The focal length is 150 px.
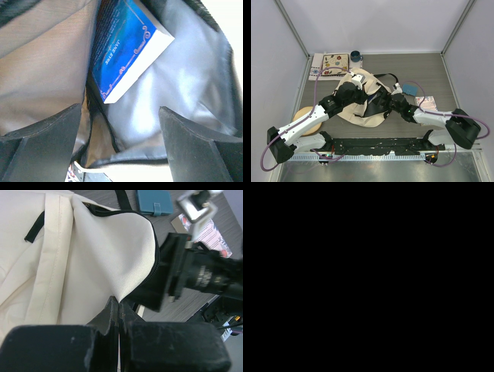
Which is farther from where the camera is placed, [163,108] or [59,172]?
[163,108]

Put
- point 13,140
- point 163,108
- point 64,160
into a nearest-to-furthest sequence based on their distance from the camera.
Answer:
point 13,140 < point 64,160 < point 163,108

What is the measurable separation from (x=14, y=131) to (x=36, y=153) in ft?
0.06

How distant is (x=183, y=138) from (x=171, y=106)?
106mm

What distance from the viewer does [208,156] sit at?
0.07 m

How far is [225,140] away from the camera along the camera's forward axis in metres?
0.06

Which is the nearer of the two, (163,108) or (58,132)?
(58,132)

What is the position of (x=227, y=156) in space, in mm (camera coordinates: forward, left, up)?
(54, -39, -24)

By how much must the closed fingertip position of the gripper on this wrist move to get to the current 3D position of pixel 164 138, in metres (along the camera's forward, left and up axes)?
(-0.018, -0.040, -0.024)

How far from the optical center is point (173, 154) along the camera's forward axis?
108 mm

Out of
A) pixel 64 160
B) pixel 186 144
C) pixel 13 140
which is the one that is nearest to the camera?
pixel 13 140

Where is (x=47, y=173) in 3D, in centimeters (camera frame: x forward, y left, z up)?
(8.6, 4.4, -4.9)

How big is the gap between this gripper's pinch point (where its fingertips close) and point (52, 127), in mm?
71

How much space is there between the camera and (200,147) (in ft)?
0.24

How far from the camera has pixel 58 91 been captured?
17.4 centimetres

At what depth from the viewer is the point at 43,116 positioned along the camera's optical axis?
0.546 feet

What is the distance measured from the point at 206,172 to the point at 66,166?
9.7cm

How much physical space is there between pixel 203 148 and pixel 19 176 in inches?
3.37

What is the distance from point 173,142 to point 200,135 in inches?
1.41

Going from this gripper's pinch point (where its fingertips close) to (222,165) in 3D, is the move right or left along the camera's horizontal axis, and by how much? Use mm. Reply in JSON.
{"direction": "right", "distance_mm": 43}

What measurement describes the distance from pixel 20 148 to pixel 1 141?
0.036ft

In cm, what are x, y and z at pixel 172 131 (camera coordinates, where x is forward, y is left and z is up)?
(11.0, -3.8, -3.0)

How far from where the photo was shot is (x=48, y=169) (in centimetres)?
8.6

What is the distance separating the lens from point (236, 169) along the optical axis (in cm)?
5.5

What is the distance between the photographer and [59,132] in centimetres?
10.1
